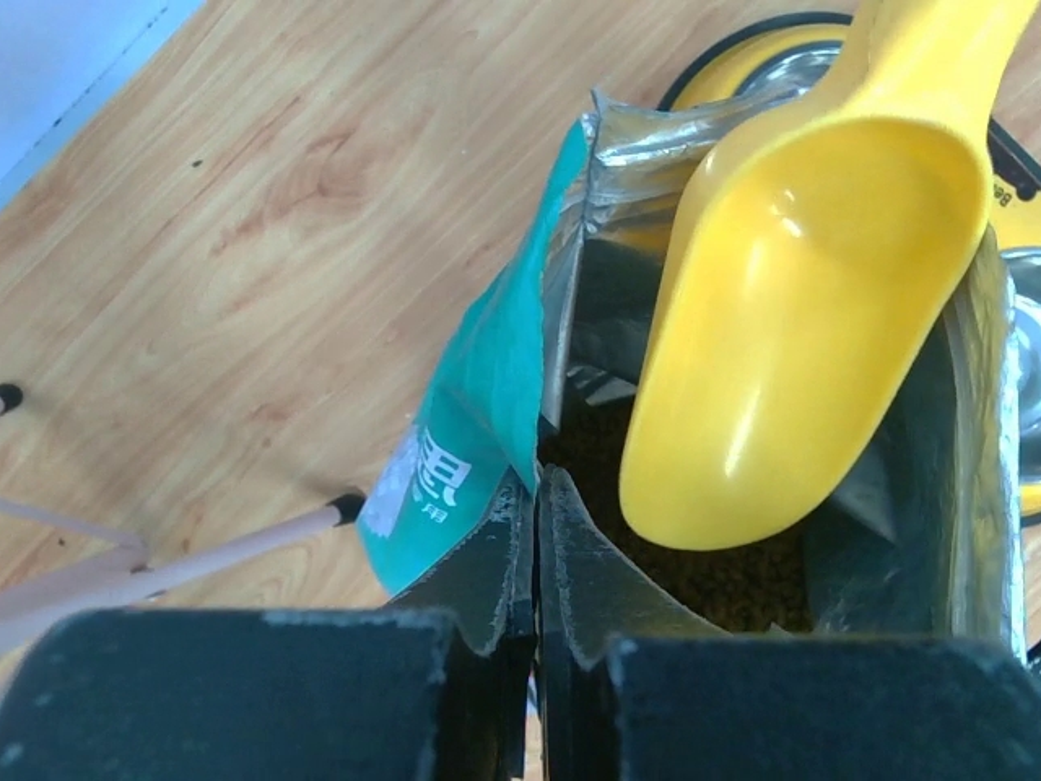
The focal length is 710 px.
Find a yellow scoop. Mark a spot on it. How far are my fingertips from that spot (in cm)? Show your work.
Where the fingertips would meet: at (537, 480), depth ≈ 14.9 cm
Yellow scoop: at (835, 202), depth ≈ 13.4 cm
Ahead = object depth - fingertip depth = 13.4 - 14.9 = -1.5 cm
Right of the fingertips ≈ 5.7 cm
Down from the fingertips ≈ -5.5 cm
Distance = √(ahead² + right² + down²) = √((-1.5)² + 5.7² + (-5.5)²) = 8.1 cm
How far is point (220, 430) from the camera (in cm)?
49.4
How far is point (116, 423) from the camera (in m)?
0.499
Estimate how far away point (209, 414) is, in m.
0.494
